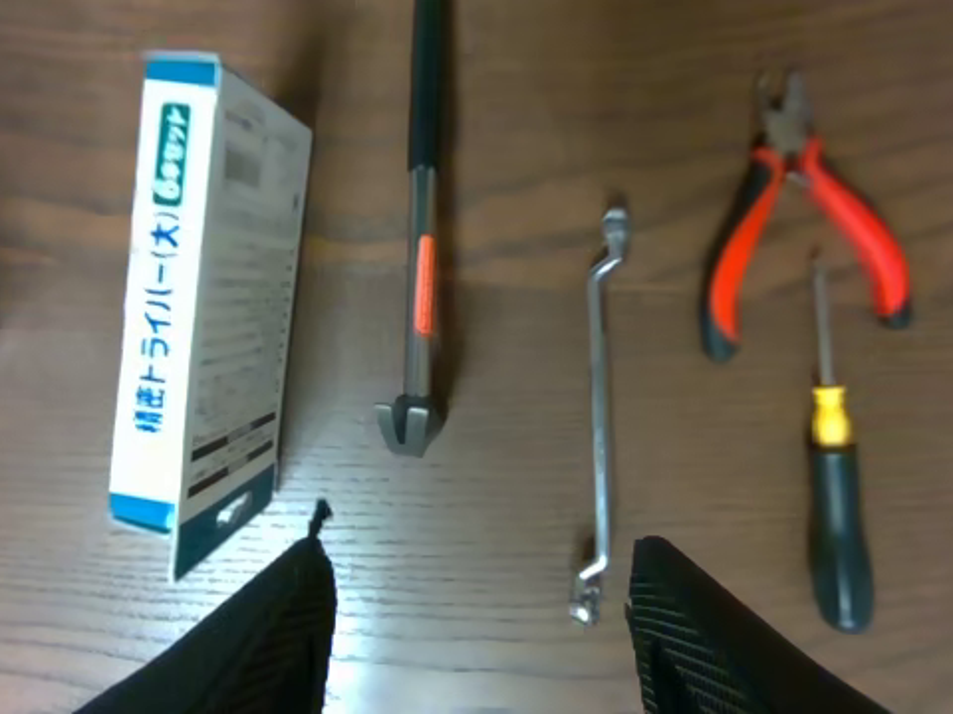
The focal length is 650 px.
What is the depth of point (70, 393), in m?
0.258
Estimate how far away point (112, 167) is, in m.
0.248
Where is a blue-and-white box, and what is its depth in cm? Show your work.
Location: (207, 308)
Edge pixels: (189, 569), (230, 71)
Size in pixels = √((230 - 189)² + (569 - 71)²) = 500 px
True size ≈ 14.6 cm
Distance = focal length × true size / size in pixels = 650 × 14.6 / 500 = 19.0 cm
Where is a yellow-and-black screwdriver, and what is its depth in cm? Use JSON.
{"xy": [834, 494], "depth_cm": 24.9}
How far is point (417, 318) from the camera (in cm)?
22.6
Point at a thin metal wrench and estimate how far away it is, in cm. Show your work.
Location: (600, 405)
Edge pixels: (587, 625), (611, 202)
Size in pixels = √((611 - 587)² + (625 - 202)²) = 424 px
True size ≈ 16.8 cm
Distance = focal length × true size / size in pixels = 650 × 16.8 / 424 = 25.8 cm
